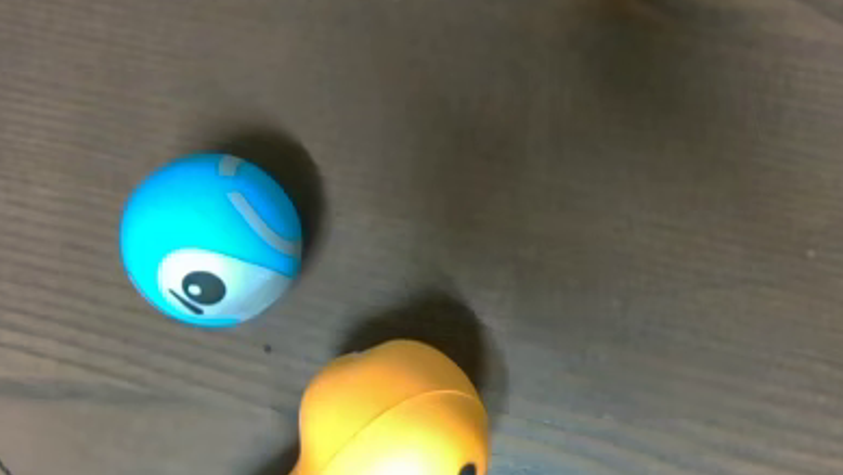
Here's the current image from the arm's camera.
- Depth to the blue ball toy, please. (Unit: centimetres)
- Close to 21.8 centimeters.
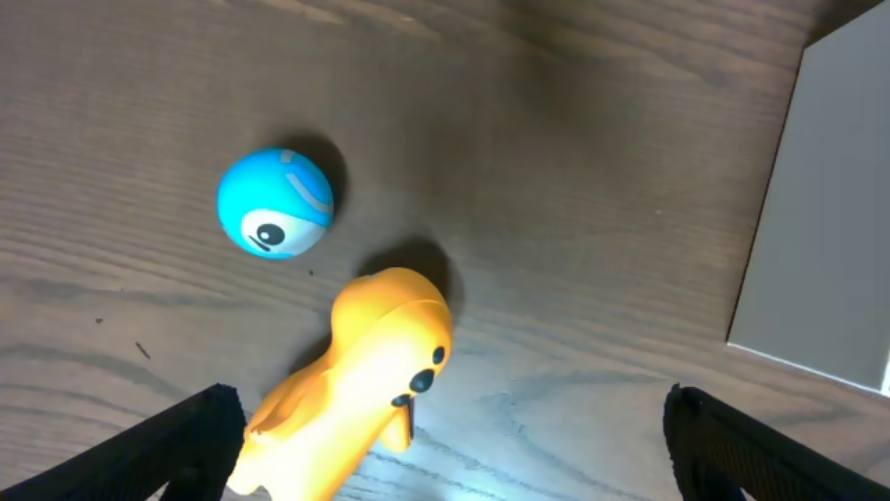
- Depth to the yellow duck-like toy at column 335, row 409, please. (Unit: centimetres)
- Close to 21.0 centimeters.
